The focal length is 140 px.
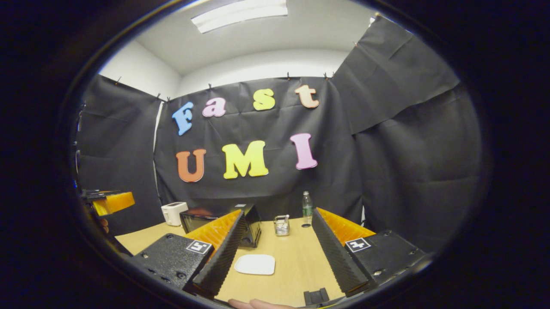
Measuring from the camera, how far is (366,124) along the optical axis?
0.786 meters

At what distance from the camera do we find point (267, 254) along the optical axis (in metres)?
0.423

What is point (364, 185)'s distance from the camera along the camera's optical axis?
33.98 inches

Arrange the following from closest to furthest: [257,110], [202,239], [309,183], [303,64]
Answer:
[202,239], [309,183], [257,110], [303,64]

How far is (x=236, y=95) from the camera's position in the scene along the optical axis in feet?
3.730

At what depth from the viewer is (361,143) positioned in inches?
34.69

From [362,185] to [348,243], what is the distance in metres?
1.041

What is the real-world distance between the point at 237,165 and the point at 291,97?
32.22 inches

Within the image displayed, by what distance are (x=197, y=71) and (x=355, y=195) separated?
2.671m

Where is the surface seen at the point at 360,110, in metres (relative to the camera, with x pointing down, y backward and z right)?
(-0.390, -0.828, 0.620)

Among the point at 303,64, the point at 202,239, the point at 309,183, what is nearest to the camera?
the point at 202,239

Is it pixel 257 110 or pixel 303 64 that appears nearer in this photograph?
pixel 257 110

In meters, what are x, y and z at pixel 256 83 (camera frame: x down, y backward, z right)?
(-0.814, -1.160, -0.196)

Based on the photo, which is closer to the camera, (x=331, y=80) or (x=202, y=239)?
(x=202, y=239)

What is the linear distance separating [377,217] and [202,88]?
2197 millimetres

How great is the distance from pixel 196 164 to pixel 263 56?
1.802 meters

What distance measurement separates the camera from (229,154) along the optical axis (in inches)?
41.67

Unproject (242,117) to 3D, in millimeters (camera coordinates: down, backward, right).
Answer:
(-384, -1112, -293)

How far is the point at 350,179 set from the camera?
3.073ft

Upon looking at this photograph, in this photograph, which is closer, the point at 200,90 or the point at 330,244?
the point at 330,244

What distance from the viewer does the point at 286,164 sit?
3.349 feet

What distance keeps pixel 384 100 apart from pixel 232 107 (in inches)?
46.83

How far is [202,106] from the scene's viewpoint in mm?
1112
